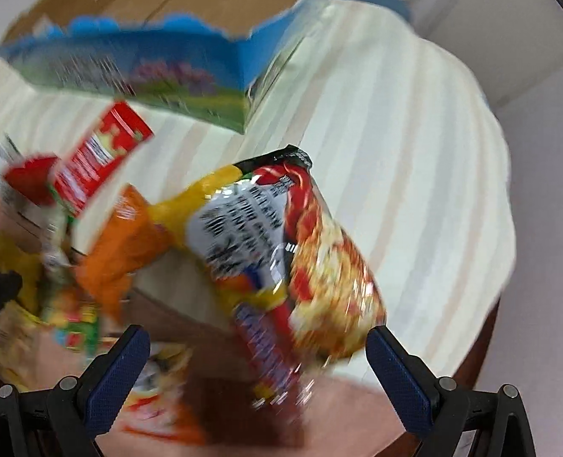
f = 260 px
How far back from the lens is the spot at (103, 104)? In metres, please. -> Approx. 0.22 m.
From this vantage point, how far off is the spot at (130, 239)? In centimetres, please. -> Approx. 17 cm.
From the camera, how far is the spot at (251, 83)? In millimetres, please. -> Approx. 164 mm.
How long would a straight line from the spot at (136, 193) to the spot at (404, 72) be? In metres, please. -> Approx. 0.31 m.
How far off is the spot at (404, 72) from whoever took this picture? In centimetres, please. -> Approx. 24 cm.
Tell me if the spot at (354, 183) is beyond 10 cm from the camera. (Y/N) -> Y.
